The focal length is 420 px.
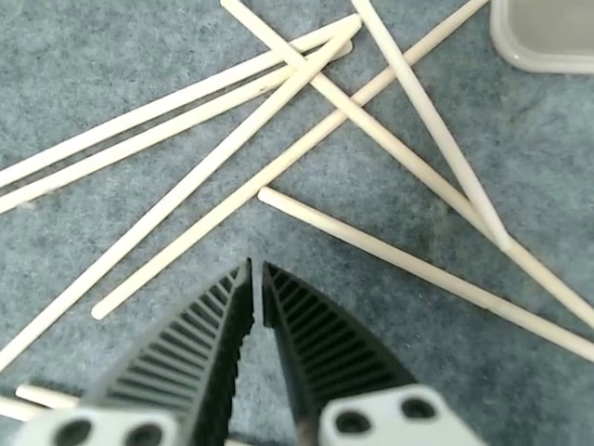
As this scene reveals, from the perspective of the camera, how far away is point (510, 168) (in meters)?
0.157

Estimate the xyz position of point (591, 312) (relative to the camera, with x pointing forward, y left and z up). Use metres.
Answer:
(0.147, -0.104, -0.031)

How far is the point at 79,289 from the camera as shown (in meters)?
0.160

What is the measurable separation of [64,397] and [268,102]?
13.5 centimetres

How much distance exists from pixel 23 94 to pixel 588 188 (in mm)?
223

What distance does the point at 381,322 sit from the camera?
0.154 m

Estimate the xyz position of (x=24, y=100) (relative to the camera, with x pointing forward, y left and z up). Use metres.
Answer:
(0.171, 0.111, 0.050)

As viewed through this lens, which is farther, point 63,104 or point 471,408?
point 63,104

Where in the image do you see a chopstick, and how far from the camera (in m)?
(418, 268), 0.152 m

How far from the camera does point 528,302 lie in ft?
0.497

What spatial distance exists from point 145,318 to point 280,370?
2.16 inches

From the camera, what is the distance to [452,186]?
155 millimetres

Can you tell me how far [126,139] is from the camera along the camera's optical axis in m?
0.167

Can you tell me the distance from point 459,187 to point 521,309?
48mm

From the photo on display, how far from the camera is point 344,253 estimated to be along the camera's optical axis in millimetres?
157

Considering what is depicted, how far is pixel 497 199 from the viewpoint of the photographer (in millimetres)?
156
